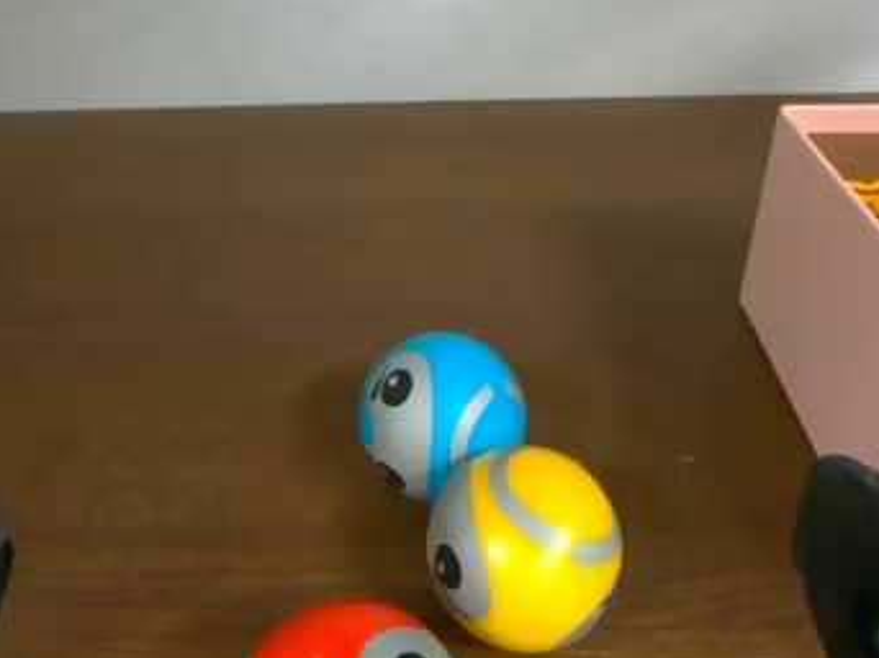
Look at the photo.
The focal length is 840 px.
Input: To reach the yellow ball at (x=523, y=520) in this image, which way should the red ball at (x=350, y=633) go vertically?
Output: Up
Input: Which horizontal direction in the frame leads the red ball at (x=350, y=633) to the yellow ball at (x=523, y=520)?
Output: Right
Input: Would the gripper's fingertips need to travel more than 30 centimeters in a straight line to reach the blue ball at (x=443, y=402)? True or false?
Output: False
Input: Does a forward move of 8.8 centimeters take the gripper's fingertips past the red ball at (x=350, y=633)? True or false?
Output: True
